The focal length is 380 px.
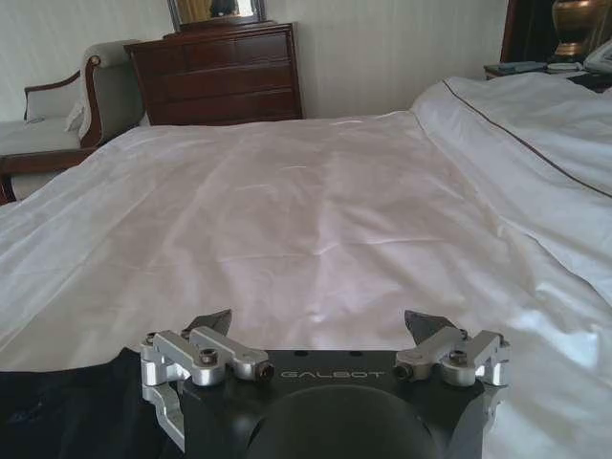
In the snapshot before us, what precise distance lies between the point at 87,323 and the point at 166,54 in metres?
2.538

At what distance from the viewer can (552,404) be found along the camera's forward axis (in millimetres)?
337

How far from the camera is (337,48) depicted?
9.535 feet

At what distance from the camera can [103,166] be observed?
105.0cm

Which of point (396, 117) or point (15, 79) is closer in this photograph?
point (396, 117)

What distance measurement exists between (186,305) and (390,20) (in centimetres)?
296.9

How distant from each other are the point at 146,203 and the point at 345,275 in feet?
1.575

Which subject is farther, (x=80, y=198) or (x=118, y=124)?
(x=118, y=124)

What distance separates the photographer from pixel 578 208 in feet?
1.555

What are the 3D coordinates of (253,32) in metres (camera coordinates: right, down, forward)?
(-0.310, -1.328, 2.456)

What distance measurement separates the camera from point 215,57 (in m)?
2.542

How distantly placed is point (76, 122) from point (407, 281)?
9.492 ft

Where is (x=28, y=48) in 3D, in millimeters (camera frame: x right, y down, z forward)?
(-2201, -1494, 3002)

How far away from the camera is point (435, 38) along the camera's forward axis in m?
2.829

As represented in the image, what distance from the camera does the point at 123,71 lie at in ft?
8.726

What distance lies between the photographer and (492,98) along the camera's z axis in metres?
0.963

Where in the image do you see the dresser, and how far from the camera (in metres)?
[215, 76], 2.605 metres
